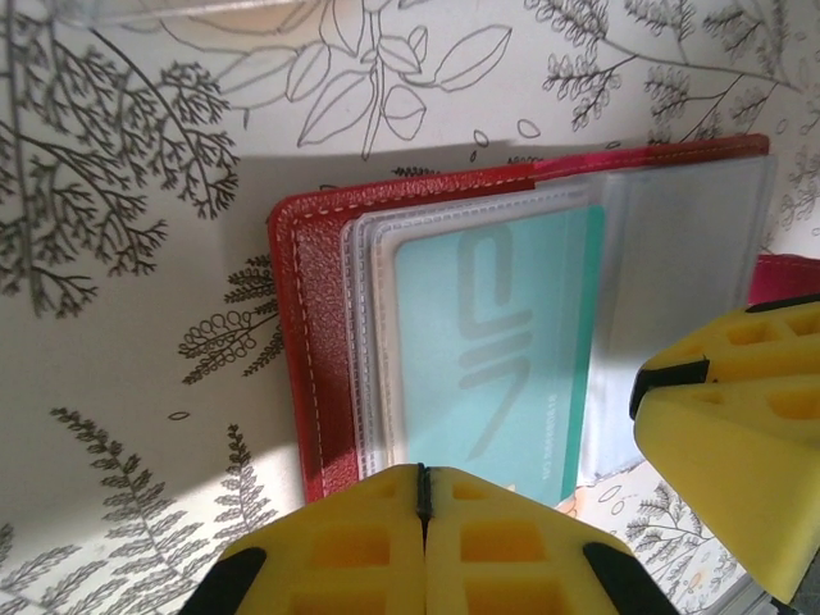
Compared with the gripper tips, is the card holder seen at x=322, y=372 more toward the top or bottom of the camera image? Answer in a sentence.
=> The card holder seen at x=322, y=372 is nearer the top of the camera image than the gripper tips.
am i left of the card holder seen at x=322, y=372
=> nope
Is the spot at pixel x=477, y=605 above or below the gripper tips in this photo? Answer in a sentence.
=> The spot at pixel x=477, y=605 appears below the gripper tips in the photo.
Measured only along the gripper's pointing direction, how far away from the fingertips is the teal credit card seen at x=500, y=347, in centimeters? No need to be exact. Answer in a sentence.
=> In the gripper's forward direction, the gap from the tips to the teal credit card seen at x=500, y=347 measures 3 cm.
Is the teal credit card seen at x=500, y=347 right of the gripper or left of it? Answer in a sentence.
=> Measured against the claw, the teal credit card seen at x=500, y=347 lies right.
